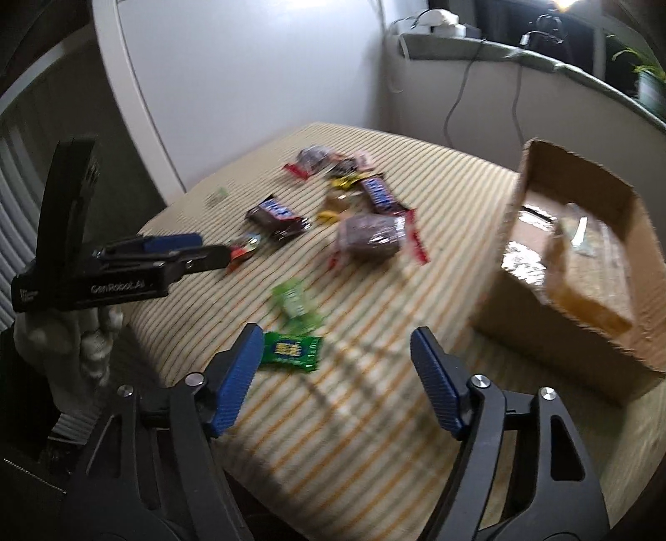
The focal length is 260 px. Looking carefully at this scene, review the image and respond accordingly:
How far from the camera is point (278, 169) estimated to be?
13.86 inches

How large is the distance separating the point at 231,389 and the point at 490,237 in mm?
235

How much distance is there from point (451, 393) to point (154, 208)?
48.2cm

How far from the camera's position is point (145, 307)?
21.0 cm

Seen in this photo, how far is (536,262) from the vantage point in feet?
0.57

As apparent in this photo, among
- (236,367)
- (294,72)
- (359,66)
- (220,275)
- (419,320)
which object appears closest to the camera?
(236,367)

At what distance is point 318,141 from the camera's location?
0.40 meters

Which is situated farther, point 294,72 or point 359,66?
point 359,66

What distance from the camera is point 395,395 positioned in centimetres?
13.5

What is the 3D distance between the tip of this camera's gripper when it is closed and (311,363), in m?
0.04

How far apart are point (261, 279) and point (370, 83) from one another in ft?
2.09

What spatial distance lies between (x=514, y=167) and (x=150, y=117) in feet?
2.58

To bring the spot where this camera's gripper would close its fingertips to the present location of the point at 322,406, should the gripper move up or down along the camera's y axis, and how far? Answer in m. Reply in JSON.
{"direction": "down", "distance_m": 0.050}

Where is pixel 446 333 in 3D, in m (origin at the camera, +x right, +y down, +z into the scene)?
(0.075, 0.047, 0.156)

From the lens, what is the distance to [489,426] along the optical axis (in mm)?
49

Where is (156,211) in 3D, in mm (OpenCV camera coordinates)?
(-316, -92, 368)

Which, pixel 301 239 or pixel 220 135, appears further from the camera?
pixel 220 135

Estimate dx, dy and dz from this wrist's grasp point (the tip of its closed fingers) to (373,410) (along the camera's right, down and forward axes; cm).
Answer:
(2.1, 5.0, 0.1)

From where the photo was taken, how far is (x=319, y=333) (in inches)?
6.73

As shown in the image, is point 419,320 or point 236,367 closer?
point 236,367

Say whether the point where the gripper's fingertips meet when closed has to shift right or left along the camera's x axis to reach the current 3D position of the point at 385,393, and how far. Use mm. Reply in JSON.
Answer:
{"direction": "right", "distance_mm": 29}

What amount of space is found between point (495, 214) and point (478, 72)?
0.47 metres

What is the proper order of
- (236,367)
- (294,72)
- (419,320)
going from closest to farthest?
(236,367) < (419,320) < (294,72)

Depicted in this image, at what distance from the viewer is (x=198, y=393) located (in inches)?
2.53

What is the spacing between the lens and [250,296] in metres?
0.20

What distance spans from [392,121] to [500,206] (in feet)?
1.94

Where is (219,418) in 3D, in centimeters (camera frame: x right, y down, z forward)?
(-3.5, 4.7, 6.1)
